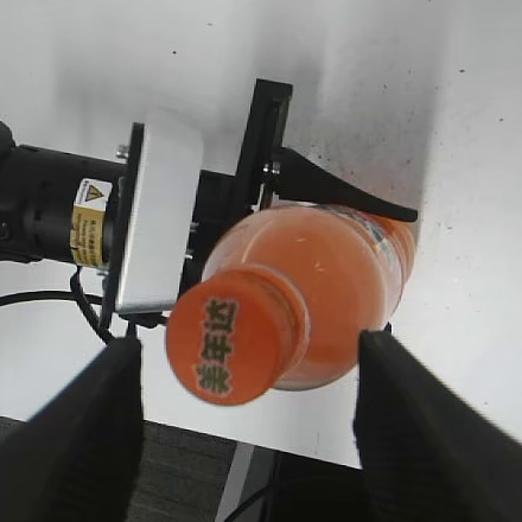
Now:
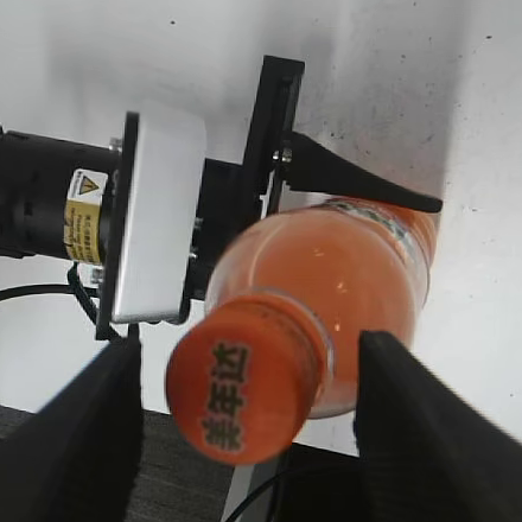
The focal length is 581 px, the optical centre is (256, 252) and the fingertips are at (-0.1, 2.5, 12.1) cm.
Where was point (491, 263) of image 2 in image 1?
[465, 277]
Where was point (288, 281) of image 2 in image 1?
[274, 258]
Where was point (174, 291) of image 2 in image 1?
[172, 283]
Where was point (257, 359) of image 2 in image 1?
[243, 313]
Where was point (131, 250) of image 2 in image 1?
[134, 243]
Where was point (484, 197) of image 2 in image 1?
[458, 216]
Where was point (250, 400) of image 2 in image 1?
[237, 347]
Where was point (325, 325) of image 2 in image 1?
[304, 296]
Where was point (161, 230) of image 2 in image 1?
[162, 228]
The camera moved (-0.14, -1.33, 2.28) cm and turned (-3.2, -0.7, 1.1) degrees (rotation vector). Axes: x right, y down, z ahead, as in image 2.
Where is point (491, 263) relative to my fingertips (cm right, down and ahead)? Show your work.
Same point in image 1: (465, 277)
Lens distortion: small
With the camera's turn undone = (465, 277) rotated by (3.2, 0.7, -1.1) degrees = (473, 240)
Shift in y = 240 - 263 = -23 px
Pixels from centre = 240 - 252 = -12 px
Depth = (focal length * move down - pixels from centre * move ahead) / shift = (581 * (-1.33) - (-12) * 2.28) / (-23) = (-772.73 - (-27.36)) / (-23) = -745.37 / (-23) = 32.4 cm
Right of the camera = (x - centre x) * depth / focal length = (491 - 256) * 32.4 / 581 = 13.1 cm
Down from the camera = (y - centre y) * depth / focal length = (263 - 252) * 32.4 / 581 = 0.6 cm
Offset = (right, down, depth) - fingertips = (13.1, 0.6, 32.4) - (-0.1, 2.5, 12.1) = (13.2, -1.9, 20.3) cm
Between the fingers? no
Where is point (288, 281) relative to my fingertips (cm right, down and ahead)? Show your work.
Same point in image 1: (274, 258)
Lens distortion: small
With the camera's turn undone = (274, 258) rotated by (3.2, 0.7, -1.1) degrees = (281, 225)
Shift in y = 225 - 281 = -56 px
Pixels from centre = 225 - 252 = -27 px
Depth = (focal length * move down - pixels from centre * move ahead) / shift = (581 * (-1.33) - (-27) * 2.28) / (-56) = (-772.73 - (-61.56)) / (-56) = -711.17 / (-56) = 12.7 cm
Right of the camera = (x - centre x) * depth / focal length = (288 - 256) * 12.7 / 581 = 0.7 cm
Down from the camera = (y - centre y) * depth / focal length = (281 - 252) * 12.7 / 581 = 0.6 cm
Offset = (right, down, depth) - fingertips = (0.7, 0.6, 12.7) - (-0.1, 2.5, 12.1) = (0.8, -1.9, 0.6) cm
Between the fingers? maybe
